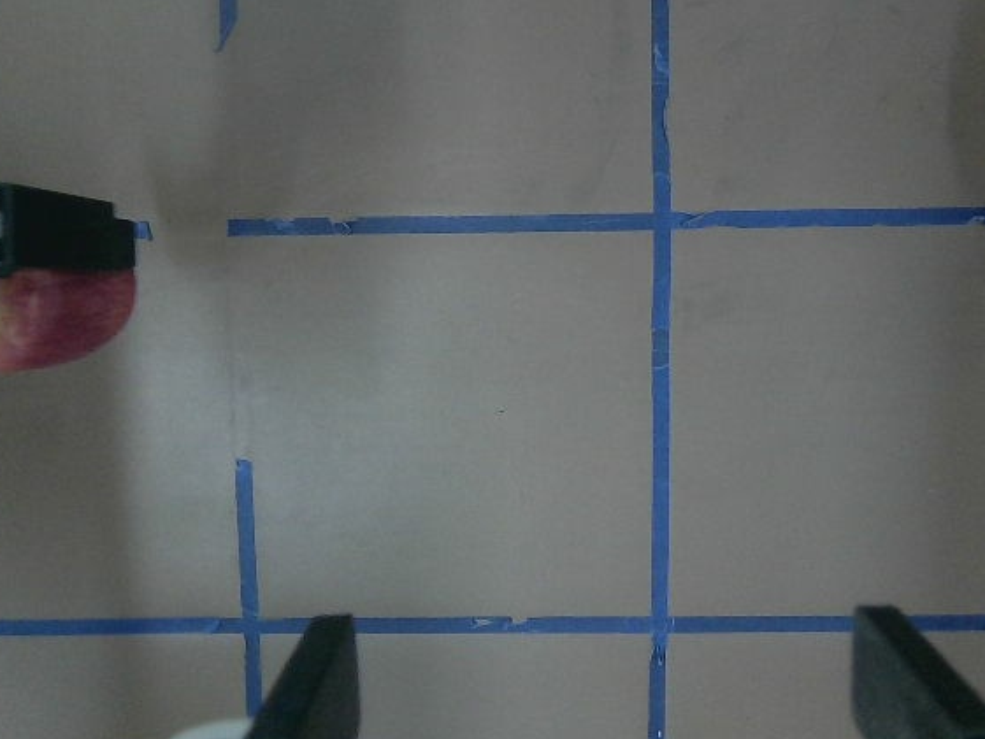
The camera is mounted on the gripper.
To aim the arm at the apple @ [37, 316], jog it 23 centimetres left and 4 centimetres up.
To be level with the apple @ [37, 316], the gripper must still advance 20 centimetres.
